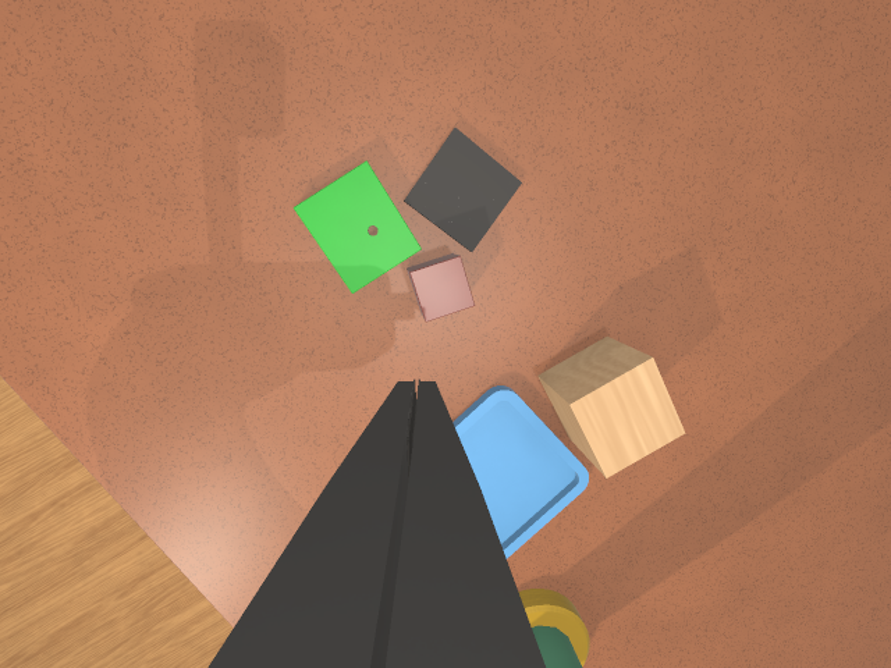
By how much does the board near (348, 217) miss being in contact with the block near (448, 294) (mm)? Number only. 6
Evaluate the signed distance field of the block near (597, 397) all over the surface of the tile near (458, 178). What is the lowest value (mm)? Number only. 102
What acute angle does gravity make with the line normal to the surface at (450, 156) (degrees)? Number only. 0
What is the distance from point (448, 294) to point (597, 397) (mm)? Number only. 109
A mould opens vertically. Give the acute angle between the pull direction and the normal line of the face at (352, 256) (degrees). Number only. 0
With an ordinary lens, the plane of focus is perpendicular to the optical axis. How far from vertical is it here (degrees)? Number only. 75
